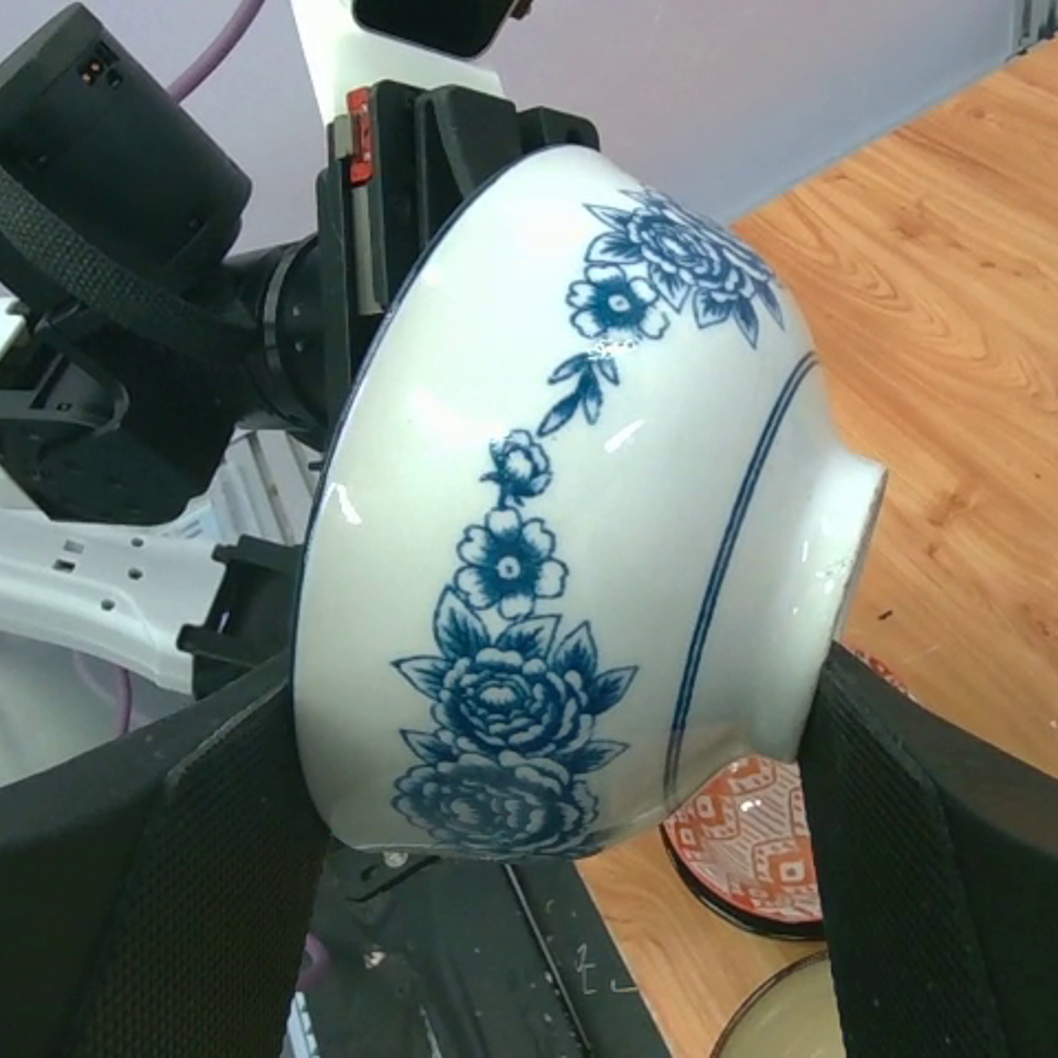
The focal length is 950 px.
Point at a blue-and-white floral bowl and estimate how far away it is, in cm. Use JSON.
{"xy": [596, 512], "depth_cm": 10.7}
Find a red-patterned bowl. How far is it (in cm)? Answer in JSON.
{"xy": [739, 843], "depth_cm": 42.0}
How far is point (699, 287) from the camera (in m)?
0.122
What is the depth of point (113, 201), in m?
0.244
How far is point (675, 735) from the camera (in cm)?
11.9
